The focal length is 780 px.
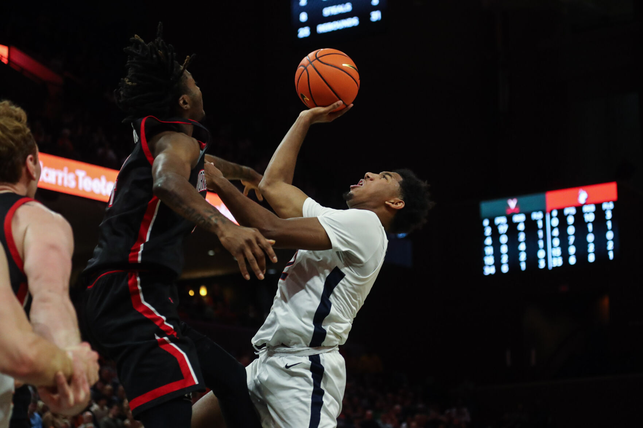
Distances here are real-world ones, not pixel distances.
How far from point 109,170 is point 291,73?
7.93 m

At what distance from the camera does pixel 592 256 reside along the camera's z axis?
1253cm

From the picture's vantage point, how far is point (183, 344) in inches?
117

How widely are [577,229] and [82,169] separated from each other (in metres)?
7.78

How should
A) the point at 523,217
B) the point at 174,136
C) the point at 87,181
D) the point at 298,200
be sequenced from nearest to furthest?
1. the point at 174,136
2. the point at 298,200
3. the point at 87,181
4. the point at 523,217

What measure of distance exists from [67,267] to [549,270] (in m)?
12.1

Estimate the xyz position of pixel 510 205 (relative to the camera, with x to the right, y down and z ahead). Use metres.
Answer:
(3.29, -0.14, 13.60)

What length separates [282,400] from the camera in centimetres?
335

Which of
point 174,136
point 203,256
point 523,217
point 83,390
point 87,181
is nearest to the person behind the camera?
point 83,390

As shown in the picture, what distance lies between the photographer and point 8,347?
1.82 meters

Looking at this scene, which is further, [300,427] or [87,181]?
[87,181]

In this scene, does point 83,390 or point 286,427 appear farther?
point 286,427

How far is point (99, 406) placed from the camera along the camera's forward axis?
7625 millimetres

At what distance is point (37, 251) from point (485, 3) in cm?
1480

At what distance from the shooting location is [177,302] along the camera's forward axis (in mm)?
3129

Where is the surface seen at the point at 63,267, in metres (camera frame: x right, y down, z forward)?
(-0.68, 0.14, 2.05)

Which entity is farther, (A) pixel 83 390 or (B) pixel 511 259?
(B) pixel 511 259

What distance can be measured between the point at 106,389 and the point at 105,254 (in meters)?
5.71

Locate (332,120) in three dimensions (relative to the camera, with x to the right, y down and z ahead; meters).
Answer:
(0.05, -0.48, 3.99)

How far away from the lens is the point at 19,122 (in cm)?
224

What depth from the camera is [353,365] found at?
16.3m

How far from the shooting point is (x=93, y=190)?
1120 cm

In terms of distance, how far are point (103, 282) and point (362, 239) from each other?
1.16 m
